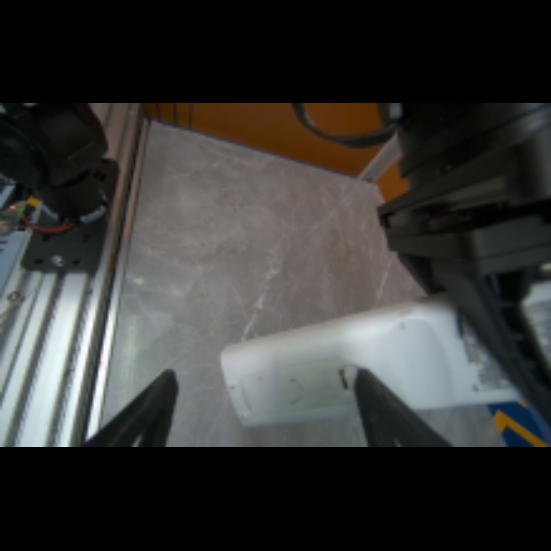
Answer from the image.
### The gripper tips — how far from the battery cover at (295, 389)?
0.020 meters

